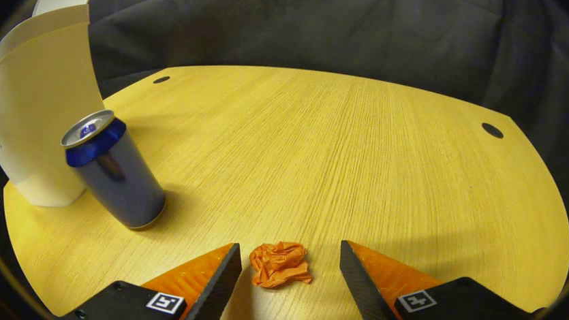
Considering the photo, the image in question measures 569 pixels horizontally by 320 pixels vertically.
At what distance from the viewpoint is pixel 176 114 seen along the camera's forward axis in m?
0.348

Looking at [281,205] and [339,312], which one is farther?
[281,205]

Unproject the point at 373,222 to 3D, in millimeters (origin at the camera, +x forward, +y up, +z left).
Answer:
(176, -60, -77)

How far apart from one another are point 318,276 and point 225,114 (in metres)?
0.287

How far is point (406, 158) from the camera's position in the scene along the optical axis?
244 mm

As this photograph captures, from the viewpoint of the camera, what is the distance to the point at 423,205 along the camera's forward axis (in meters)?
0.187

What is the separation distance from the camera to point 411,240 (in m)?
0.157

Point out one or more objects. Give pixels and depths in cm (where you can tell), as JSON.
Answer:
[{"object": "bin", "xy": [36, 111]}, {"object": "wooden table", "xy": [334, 144], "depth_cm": 26.7}, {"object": "orange crumpled paper", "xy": [281, 265], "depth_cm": 13.5}, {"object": "blue pop can", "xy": [115, 173], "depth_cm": 13.0}]

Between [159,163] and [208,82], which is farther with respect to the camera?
[208,82]

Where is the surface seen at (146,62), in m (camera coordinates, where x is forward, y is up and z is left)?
(0.667, 0.433, 0.528)

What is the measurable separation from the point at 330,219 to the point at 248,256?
76 mm

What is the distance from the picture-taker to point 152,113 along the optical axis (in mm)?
363

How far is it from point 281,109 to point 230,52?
42.0 cm

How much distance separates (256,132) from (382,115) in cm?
20.1

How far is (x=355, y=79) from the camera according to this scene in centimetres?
47.0

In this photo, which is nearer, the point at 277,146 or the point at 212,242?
the point at 212,242

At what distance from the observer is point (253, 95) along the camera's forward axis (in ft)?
1.286

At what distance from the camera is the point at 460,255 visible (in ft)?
0.447
